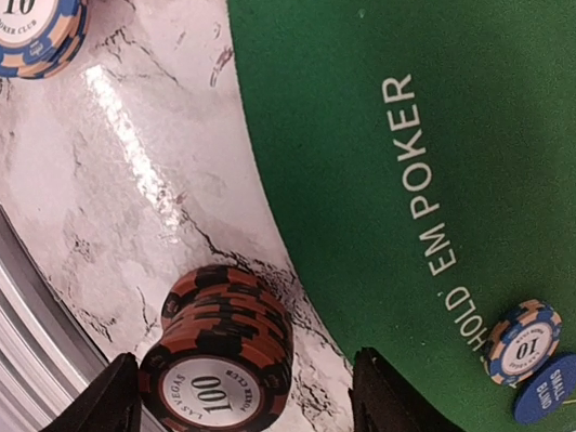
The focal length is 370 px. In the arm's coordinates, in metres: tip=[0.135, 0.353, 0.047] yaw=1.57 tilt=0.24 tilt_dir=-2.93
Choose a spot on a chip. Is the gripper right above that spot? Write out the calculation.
Chip: pixel (523, 341)
Going straight down, the gripper lands at: (247, 373)
Gap right in the image: about 0.114 m
Gap up in the image: about -0.020 m (measured in the arm's xy plane; from this camera angle, the point appears above the landing spot)
Image right, in the arm's axes = (cos(yaw), sin(yaw)) = (cos(1.57), sin(1.57)) = (0.001, 1.000)
Image up, in the arm's axes = (-sin(yaw), cos(yaw)) = (-1.000, 0.001)
Move = gap right * image right + gap up * image up = 0.114 * (0.001, 1.000) + (-0.020) * (-1.000, 0.001) = (0.020, 0.114) m
Goal = tip + move = (0.135, 0.353) + (0.020, 0.114) = (0.155, 0.467) m
Length of the move = sqrt(0.020^2 + 0.114^2) = 0.116 m
Lined up (within 0.02 m)? 0.116 >= 0.02, so no
